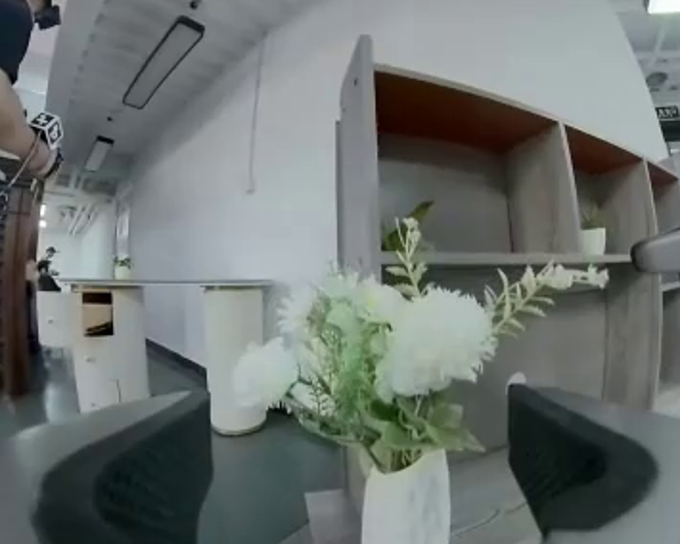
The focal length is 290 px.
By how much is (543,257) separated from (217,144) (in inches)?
90.29

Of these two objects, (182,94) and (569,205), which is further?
(182,94)

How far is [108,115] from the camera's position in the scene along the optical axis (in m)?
2.50

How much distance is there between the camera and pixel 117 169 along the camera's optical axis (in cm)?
365.1

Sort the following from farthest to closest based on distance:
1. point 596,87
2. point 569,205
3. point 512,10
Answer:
1. point 512,10
2. point 596,87
3. point 569,205

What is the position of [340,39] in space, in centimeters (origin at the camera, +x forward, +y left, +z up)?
(130.7, 1.4, 127.2)

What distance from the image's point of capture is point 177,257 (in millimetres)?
2365

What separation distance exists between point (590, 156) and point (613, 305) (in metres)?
0.34

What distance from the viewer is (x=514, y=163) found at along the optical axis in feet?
1.44

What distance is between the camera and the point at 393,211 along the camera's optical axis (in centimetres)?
42.5

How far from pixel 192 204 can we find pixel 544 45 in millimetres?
2470

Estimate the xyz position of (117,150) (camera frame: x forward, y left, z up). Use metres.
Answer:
(3.268, 3.090, 1.630)

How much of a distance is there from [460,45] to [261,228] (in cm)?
134.7

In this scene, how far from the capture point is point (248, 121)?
1.78 m

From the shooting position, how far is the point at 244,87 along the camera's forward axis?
1.85 m

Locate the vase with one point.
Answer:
(405,533)

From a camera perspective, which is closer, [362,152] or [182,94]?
[362,152]

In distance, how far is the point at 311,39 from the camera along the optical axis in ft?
4.76
